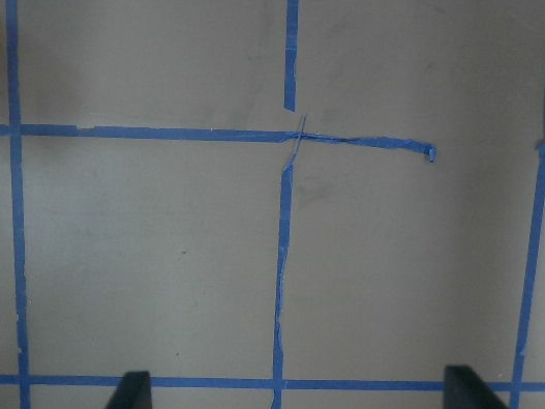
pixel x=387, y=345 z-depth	47 cm
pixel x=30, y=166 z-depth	43 cm
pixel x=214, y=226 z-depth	44 cm
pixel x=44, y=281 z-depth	44 cm
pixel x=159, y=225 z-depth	44 cm
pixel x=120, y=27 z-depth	41 cm
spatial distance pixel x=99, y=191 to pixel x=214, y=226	11 cm
